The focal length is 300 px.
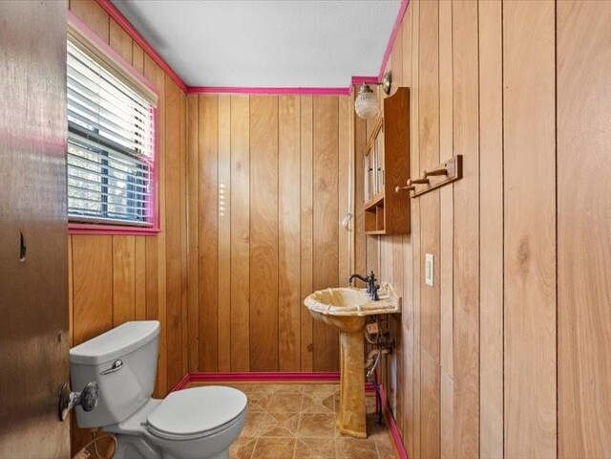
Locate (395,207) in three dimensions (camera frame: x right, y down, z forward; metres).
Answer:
(0.44, -0.11, 1.48)

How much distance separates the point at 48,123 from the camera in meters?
0.56

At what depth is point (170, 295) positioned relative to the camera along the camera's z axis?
7.18ft

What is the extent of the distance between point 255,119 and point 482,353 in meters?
2.23

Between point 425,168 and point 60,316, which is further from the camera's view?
point 425,168

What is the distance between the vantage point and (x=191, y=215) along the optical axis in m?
2.44

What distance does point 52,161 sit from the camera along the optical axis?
22.4 inches

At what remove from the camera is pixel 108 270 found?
156 cm

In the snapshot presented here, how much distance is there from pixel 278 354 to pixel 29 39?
237 centimetres

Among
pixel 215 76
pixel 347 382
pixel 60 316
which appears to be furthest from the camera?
pixel 215 76

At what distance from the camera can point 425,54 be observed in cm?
122

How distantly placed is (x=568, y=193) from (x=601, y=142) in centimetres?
9

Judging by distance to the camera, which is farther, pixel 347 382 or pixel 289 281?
pixel 289 281

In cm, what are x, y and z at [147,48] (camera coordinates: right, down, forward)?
(-100, -114, 189)

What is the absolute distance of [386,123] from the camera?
1460 mm

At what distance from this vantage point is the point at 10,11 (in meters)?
0.47

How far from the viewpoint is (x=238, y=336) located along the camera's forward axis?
8.03 feet

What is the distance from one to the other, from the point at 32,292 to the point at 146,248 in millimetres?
1501

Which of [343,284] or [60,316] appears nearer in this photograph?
[60,316]

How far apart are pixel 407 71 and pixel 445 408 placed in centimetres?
148

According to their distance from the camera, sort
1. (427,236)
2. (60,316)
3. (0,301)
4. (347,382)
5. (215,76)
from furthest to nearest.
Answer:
(215,76)
(347,382)
(427,236)
(60,316)
(0,301)

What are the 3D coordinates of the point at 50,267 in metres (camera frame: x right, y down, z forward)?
(-0.47, 0.07, 0.56)

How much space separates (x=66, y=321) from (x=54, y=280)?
0.37 ft
